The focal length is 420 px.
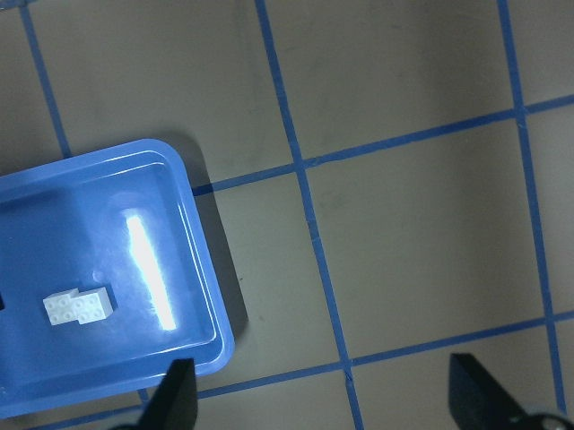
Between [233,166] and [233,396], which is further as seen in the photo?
[233,396]

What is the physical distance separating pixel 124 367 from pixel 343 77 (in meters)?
0.414

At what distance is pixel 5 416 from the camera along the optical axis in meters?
0.482

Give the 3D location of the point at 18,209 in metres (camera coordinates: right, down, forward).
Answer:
(-0.306, -0.007, 0.470)

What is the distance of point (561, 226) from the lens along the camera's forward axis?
1.503ft

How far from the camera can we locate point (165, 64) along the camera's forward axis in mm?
440

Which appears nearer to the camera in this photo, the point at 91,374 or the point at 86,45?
the point at 86,45

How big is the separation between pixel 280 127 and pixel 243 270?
0.165 meters

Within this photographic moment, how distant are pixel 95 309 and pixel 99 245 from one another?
0.237 feet

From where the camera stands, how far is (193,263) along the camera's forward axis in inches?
18.68

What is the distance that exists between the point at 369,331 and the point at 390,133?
0.743 feet

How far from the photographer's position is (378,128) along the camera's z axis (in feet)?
1.462

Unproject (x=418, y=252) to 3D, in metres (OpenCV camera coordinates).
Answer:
(0.145, 0.042, 0.467)

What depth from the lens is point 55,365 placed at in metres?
0.501

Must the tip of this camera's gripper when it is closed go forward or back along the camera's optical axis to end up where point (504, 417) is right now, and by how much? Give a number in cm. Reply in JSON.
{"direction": "back", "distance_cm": 5.0}

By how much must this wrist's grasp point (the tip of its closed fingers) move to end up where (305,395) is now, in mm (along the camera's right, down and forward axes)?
(8, 159, 340)

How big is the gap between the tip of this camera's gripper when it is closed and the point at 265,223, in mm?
312

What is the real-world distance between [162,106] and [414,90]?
0.268 metres

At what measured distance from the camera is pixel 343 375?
19.48 inches

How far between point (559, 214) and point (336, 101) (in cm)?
27.4

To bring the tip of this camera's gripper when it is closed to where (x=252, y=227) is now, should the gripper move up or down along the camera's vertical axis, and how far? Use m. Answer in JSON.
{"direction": "up", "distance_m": 0.044}

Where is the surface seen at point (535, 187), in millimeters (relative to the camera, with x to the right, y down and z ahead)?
(268, -30, 452)

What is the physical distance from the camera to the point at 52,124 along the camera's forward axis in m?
0.454

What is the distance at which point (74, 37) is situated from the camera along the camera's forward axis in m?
0.438

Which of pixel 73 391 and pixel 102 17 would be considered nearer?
pixel 102 17
